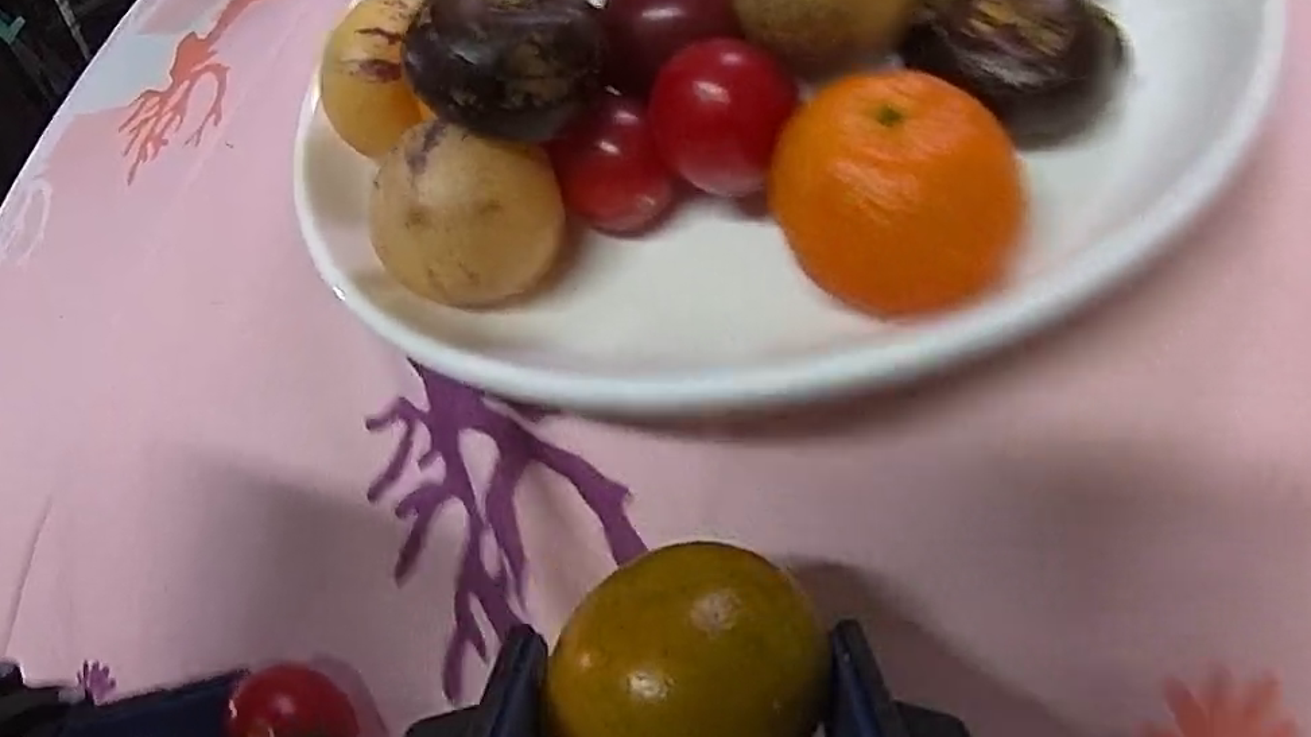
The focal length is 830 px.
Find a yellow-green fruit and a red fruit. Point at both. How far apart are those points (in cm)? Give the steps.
Yellow-green fruit: pixel (689, 673), depth ≈ 10.0 cm
Red fruit: pixel (718, 107), depth ≈ 14.3 cm
Difference in the image plane ≈ 9.0 cm
Depth difference = 14.3 − 10.0 = 4.3 cm
Total distance = √(difference in the image plane² + depth difference²) = √(9.0² + 4.3²) = 10.0 cm
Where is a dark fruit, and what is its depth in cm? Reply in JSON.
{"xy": [501, 51], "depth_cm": 13.4}
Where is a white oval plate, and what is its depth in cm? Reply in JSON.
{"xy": [697, 313], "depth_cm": 16.7}
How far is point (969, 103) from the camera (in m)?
0.129
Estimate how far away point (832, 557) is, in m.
0.148
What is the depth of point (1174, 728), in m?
0.116
